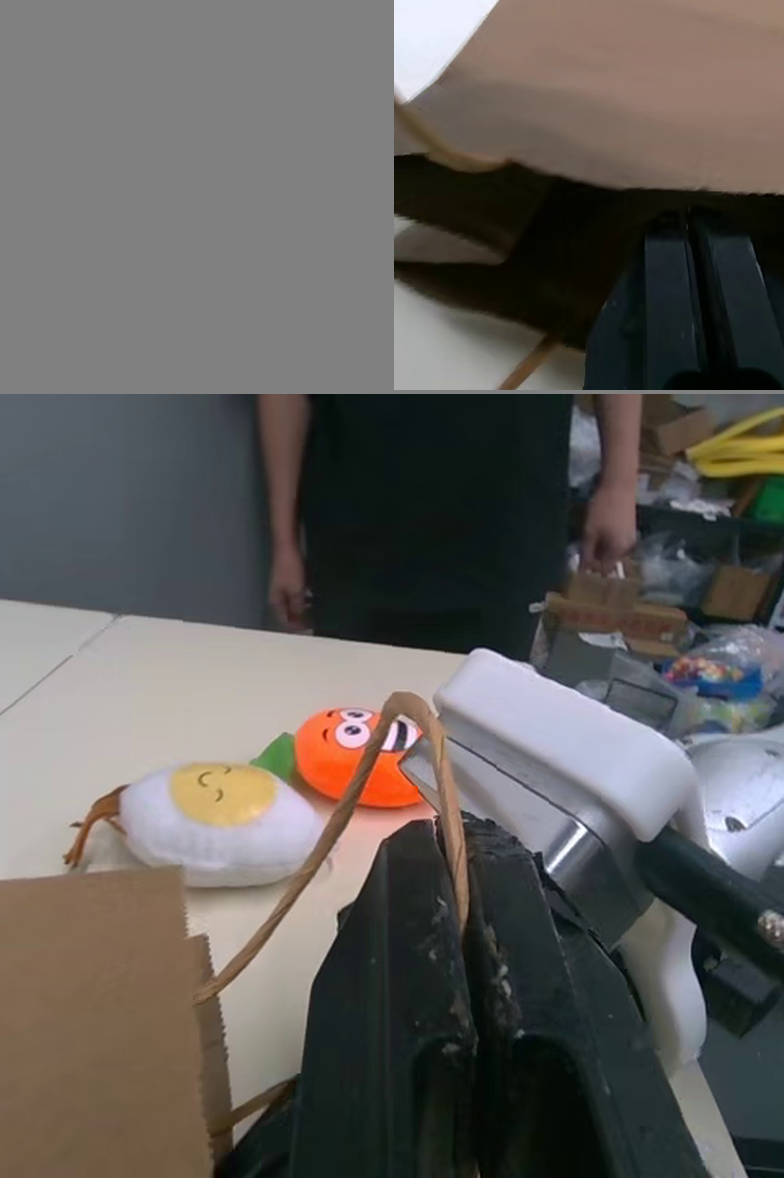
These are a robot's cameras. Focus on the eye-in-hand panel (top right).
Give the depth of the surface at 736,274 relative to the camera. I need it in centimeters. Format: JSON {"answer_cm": 6.8}
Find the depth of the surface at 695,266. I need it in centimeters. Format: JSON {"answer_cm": 7.4}
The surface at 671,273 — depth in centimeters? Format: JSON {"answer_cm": 7.1}
